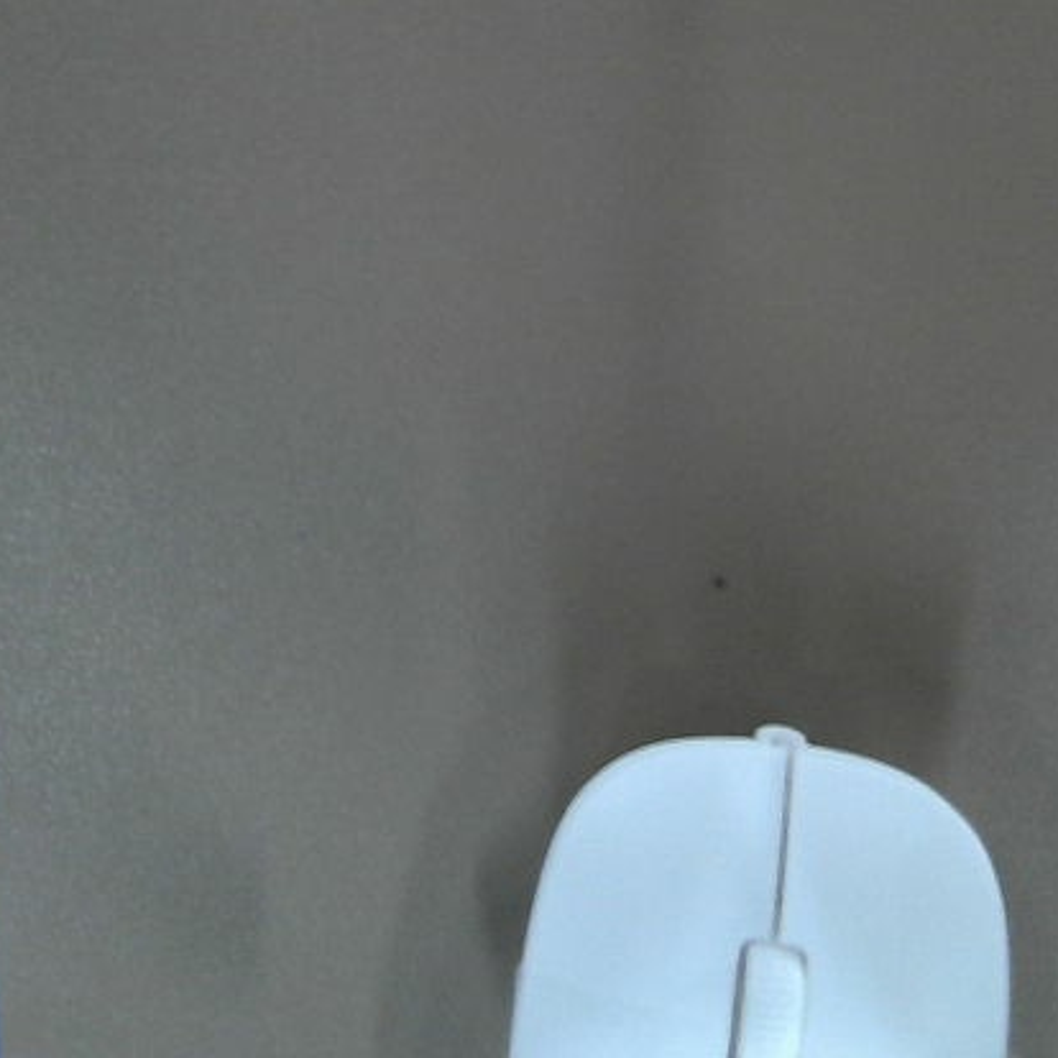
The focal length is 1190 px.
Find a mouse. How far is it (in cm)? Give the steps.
Position in the image: (767, 893)
Endpoints: (535, 891), (1000, 891)
Size in pixels = 1000 - 535 = 465 px
Physical size: about 5.5 cm
Distance = focal length * physical size / size in pixels = 1190 * 5.5 / 465 = 14.1 cm
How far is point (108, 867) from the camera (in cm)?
17.2
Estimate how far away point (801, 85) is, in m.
0.142
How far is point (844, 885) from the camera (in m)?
0.139
